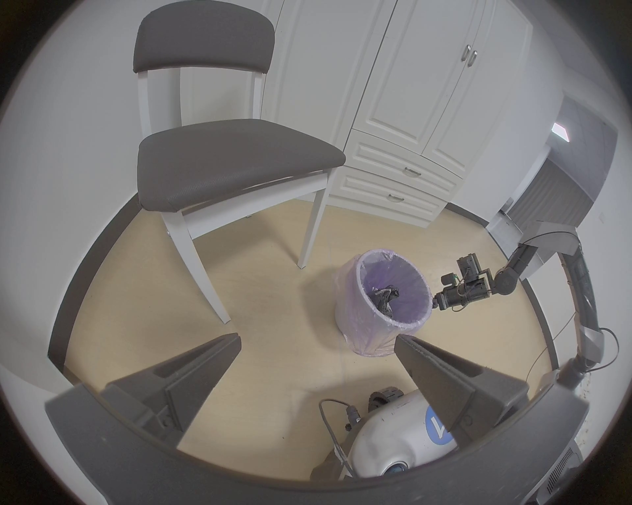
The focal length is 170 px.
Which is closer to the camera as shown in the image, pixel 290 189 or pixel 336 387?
pixel 290 189

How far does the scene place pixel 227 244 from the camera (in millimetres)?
643

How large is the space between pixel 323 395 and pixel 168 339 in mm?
484

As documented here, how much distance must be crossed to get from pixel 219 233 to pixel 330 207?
0.62 metres

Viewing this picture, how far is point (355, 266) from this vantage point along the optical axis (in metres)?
0.41

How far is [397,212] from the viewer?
1.03 meters

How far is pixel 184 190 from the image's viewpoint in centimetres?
15.2

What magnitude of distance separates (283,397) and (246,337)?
201 mm

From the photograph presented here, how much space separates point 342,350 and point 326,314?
0.13 meters

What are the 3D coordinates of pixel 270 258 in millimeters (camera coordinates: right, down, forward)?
(-172, 19, 652)

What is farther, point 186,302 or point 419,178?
point 419,178

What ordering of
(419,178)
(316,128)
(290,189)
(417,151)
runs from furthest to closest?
(419,178) → (417,151) → (316,128) → (290,189)

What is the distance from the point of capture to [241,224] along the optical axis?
73.4cm

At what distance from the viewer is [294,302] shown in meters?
0.56

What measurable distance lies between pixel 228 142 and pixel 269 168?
0.409 feet

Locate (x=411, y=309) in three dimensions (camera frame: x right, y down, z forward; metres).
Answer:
(0.274, 0.159, 0.430)

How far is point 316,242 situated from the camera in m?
0.78

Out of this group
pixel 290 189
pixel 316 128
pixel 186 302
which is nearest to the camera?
pixel 290 189

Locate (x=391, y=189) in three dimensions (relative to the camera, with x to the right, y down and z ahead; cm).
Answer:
(43.5, -36.8, 88.9)

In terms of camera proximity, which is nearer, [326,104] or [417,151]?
[326,104]

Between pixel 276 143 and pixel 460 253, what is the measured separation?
1457mm

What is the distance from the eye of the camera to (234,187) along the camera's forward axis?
19.4 cm

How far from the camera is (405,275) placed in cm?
48.4
